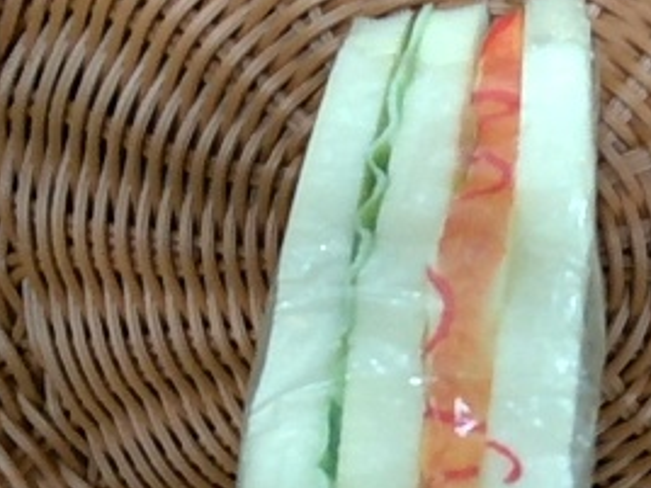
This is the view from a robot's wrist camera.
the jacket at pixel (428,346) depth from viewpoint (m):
Not found.
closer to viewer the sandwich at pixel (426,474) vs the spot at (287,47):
sandwich at pixel (426,474)
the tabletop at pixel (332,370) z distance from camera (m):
No tabletop in this image.
